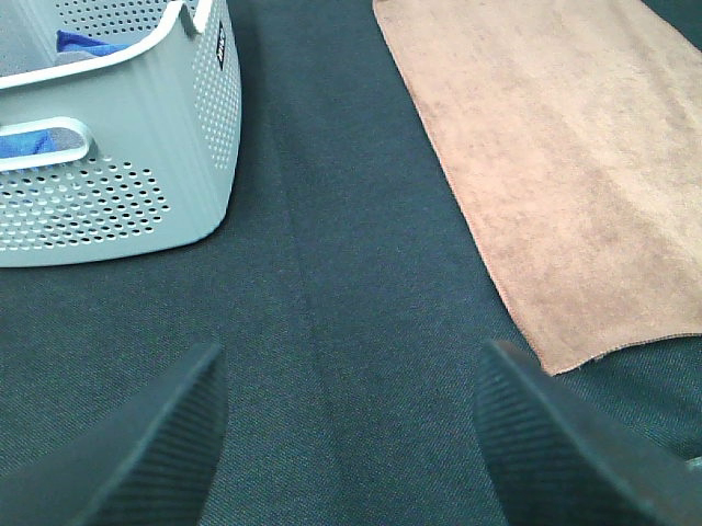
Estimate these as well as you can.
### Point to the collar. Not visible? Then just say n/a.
n/a

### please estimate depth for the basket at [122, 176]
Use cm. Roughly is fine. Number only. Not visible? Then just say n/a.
40

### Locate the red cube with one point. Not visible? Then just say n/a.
n/a

